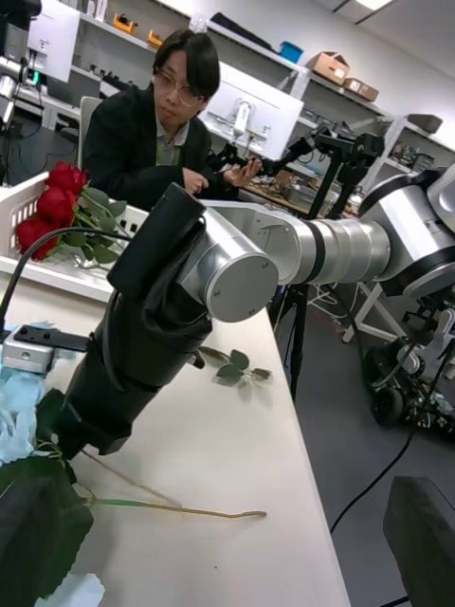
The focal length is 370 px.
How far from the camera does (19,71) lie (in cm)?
173.0

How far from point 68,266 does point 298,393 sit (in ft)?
5.280

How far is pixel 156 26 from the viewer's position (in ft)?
15.458

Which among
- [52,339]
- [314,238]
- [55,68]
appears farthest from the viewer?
[55,68]

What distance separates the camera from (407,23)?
438.8 centimetres

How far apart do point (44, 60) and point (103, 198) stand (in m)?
2.344

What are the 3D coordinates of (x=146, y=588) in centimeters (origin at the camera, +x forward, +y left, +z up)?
(31.7, 6.8, -24.6)

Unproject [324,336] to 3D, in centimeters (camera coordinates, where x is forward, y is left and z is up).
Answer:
(278.9, -74.4, -24.4)

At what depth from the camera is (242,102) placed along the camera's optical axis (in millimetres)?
2461

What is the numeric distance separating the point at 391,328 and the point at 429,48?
3935mm

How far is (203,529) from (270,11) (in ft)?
19.588

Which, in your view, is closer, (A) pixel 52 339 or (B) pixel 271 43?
(A) pixel 52 339

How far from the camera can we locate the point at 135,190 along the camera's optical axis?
3.487 ft

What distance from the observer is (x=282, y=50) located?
4.928 meters

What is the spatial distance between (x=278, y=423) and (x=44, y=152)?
13.057 ft

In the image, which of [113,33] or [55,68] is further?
[113,33]

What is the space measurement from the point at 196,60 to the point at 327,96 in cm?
490.6

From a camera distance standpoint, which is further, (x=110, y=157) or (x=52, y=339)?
(x=110, y=157)

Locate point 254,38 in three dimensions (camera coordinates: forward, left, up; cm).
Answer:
(486.8, -38.5, 351.7)

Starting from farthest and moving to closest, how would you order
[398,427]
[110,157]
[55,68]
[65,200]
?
[55,68] > [398,427] > [110,157] > [65,200]

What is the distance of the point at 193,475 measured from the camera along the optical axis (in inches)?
17.01

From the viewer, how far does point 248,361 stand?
2.181 feet

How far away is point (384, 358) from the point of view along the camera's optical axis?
2.361 metres
